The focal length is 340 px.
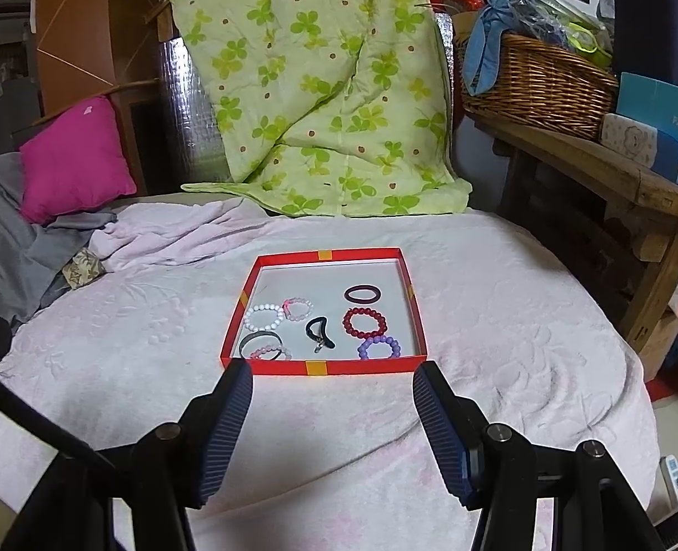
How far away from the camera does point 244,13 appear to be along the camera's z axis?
2.728 feet

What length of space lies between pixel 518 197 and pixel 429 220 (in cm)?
57.7

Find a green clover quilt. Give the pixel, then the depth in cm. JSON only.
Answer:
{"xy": [313, 67], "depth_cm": 89.0}

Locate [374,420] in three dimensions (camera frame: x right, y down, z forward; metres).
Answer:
(0.041, 0.164, 0.362)

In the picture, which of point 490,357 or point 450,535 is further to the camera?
point 490,357

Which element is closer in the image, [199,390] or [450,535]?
[450,535]

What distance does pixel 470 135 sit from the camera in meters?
1.080

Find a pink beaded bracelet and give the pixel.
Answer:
(270, 349)

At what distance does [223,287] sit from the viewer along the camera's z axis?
611 millimetres

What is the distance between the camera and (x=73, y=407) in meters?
0.364

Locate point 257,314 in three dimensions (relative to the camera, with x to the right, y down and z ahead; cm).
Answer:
(-12.8, 6.2, 52.6)

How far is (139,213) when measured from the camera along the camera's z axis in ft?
2.637

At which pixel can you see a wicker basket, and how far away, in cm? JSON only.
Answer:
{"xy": [536, 89], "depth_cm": 59.8}

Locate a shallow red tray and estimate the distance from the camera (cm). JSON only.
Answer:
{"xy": [324, 367], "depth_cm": 41.4}

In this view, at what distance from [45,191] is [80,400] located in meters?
0.688

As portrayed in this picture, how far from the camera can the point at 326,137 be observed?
3.174 feet

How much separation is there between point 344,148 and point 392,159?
0.144m

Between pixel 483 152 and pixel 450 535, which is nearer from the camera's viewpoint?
pixel 450 535

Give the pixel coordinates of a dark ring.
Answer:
[362, 293]

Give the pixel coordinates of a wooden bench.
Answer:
(658, 195)

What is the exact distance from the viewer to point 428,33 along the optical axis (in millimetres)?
841

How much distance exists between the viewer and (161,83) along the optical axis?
3.197ft

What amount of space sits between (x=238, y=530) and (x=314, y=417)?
0.521ft
